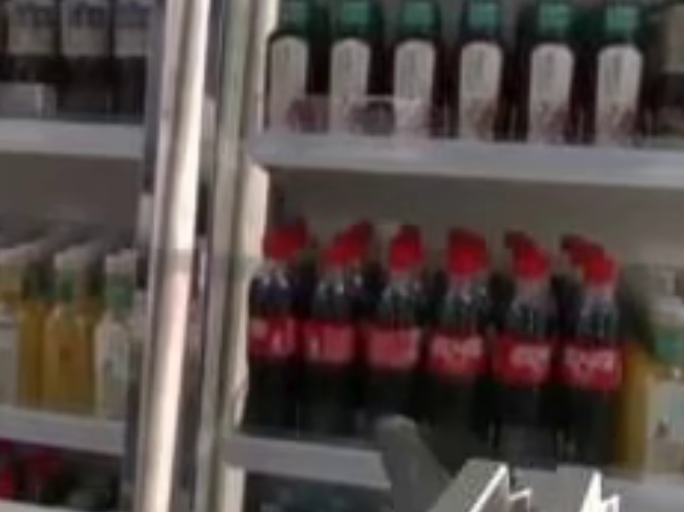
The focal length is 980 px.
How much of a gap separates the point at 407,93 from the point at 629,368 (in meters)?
0.388

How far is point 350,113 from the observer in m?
1.171

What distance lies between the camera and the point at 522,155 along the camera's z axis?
3.704 ft

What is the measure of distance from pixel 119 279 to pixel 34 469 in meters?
0.332

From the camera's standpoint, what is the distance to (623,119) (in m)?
1.144

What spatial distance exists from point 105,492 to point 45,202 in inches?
18.75

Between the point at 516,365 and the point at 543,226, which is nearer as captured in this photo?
the point at 516,365

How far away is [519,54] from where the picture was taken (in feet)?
3.832

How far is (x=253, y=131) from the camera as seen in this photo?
1152 mm

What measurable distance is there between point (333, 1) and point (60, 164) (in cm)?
56.3

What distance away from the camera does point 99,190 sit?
151.0 centimetres

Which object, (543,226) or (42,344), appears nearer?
(42,344)

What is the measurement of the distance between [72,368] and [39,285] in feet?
0.395

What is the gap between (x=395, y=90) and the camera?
1.176m

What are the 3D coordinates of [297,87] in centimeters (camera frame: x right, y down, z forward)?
(-5.6, -19.9, 116.6)

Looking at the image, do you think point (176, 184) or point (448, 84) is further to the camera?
point (448, 84)

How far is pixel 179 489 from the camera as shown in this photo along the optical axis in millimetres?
1109

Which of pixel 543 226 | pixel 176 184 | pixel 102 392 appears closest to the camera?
pixel 176 184

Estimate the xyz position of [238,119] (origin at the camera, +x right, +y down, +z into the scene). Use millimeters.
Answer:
(-123, -158, 1138)

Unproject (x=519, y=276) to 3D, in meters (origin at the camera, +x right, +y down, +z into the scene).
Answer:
(0.191, 0.023, 1.148)

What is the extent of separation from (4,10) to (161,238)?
42.6 cm

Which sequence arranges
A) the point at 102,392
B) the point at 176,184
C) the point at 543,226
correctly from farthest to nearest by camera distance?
the point at 543,226 > the point at 102,392 > the point at 176,184

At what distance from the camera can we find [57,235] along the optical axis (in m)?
1.408
